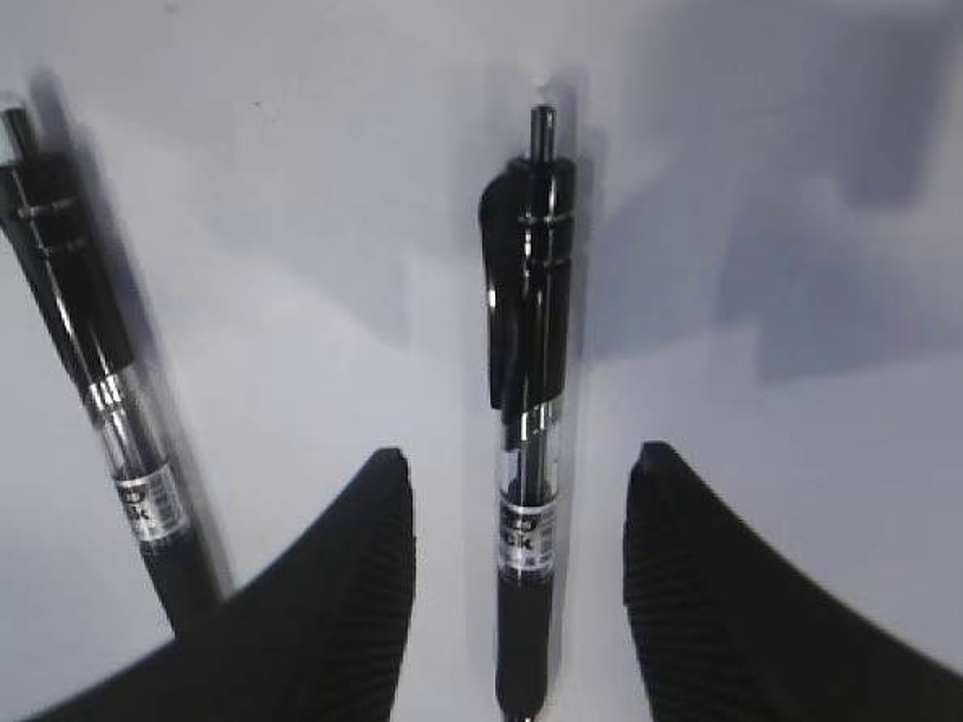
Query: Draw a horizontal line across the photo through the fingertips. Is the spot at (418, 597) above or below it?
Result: Below
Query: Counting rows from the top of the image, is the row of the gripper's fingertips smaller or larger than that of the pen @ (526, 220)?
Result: Larger
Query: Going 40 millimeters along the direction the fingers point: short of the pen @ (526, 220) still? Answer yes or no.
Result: No
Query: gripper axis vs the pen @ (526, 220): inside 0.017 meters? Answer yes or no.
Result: No
